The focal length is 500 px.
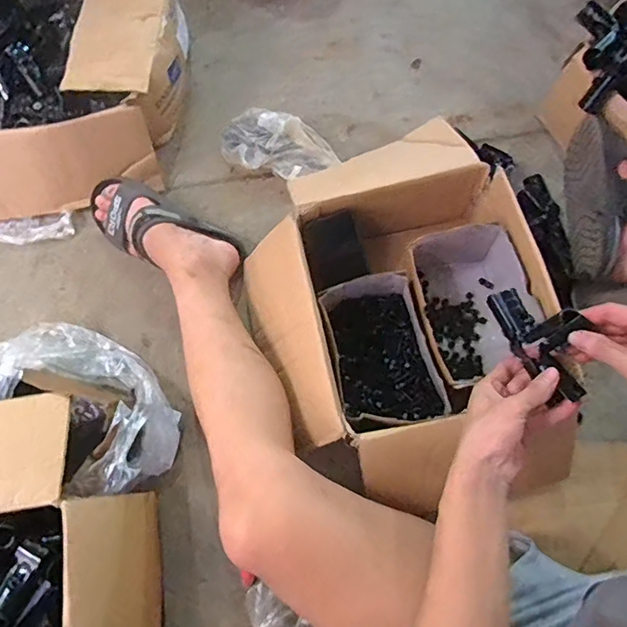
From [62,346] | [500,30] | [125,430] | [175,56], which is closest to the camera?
[125,430]

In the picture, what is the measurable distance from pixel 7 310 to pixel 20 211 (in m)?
0.171

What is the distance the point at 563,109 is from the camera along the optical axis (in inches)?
31.10

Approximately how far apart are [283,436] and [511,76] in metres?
0.764

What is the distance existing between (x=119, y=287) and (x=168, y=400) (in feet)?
0.711

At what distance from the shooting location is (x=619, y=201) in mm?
709

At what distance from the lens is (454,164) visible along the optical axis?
0.684m

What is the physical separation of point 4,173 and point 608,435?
975 mm

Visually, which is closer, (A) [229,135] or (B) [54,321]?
(B) [54,321]

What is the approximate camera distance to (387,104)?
35.73 inches

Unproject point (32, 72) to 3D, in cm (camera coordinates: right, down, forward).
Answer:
(-45.8, -39.2, 80.5)

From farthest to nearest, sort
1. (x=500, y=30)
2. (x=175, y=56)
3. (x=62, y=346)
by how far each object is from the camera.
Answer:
(x=500, y=30) → (x=175, y=56) → (x=62, y=346)

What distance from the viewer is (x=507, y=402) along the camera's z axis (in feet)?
1.553

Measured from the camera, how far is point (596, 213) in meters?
0.711

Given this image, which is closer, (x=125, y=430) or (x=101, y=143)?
(x=125, y=430)

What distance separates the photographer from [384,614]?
48.0 cm

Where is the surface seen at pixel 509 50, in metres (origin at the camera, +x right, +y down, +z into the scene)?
(0.367, -0.495, 0.929)

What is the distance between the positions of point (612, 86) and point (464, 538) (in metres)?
0.669

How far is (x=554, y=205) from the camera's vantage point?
2.613 feet

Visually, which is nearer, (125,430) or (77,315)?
(125,430)

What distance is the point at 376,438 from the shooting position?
56.6 cm

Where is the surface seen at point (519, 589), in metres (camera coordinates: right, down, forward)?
(0.216, 0.289, 0.519)

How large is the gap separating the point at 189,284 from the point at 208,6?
0.649m
